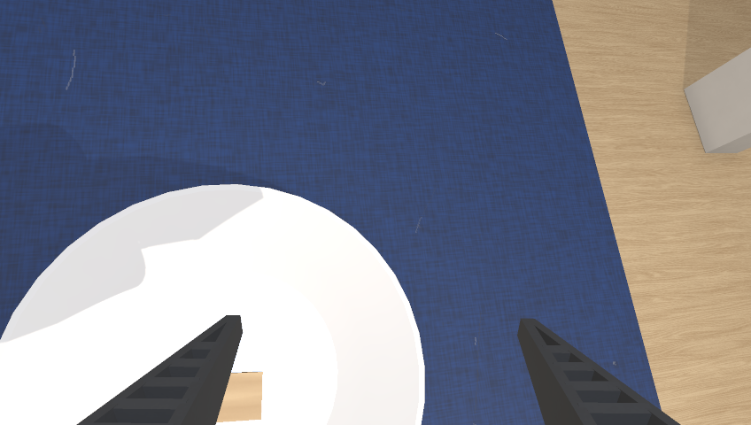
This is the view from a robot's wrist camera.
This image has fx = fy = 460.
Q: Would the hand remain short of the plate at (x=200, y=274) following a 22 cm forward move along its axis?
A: nope
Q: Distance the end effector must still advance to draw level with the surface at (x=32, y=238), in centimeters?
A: 9.2 cm
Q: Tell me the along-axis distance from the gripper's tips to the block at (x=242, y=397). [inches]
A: 1.8 in
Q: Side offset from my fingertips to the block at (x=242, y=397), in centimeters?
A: left 6.3 cm
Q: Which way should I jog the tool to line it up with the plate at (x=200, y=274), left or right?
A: left
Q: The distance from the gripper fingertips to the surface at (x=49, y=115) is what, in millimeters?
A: 225 mm
